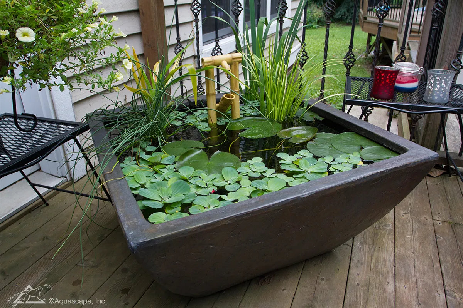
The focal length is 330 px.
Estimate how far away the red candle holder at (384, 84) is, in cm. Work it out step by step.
Endpoints: (387, 65), (382, 99)
Actual size ≈ 14.3 cm
Size in pixels = √((387 - 382)² + (99 - 65)²) = 34 px
Depth = focal length · actual size / size in pixels = 330 · 14.3 / 34 = 138.8 cm
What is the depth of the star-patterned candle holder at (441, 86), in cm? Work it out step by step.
Endpoints: (441, 69), (436, 103)
Actual size ≈ 14.3 cm
Size in pixels = √((441 - 436)² + (103 - 69)²) = 34 px
Depth = focal length · actual size / size in pixels = 330 · 14.3 / 34 = 138.8 cm
